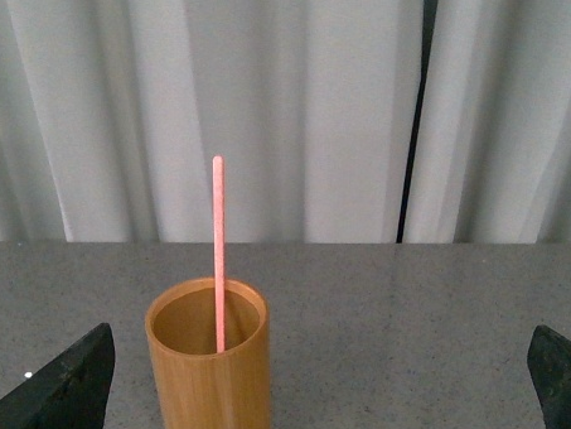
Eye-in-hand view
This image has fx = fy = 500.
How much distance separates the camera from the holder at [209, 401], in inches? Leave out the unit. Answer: 12.3
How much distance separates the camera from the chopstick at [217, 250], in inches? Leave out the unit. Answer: 13.9
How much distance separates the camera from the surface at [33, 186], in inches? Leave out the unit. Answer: 26.6
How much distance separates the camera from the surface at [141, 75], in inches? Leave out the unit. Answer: 22.0
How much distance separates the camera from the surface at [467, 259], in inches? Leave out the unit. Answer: 24.4
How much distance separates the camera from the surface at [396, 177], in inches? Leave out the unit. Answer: 24.4
